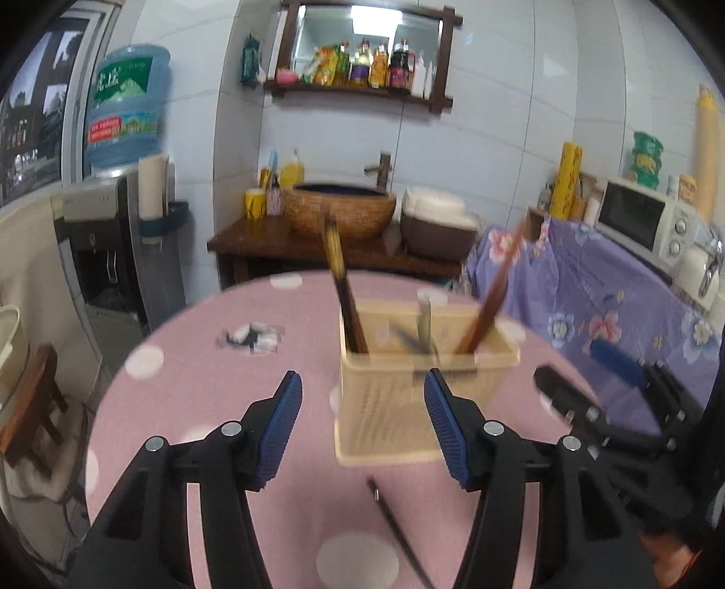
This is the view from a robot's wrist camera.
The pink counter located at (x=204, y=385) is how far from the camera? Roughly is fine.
31 cm
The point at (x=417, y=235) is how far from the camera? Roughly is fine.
75 cm
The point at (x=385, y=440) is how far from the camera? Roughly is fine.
24 cm
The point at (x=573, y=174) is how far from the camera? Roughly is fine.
83 cm
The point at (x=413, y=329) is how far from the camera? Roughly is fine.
25 cm
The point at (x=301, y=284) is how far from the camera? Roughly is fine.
57 cm
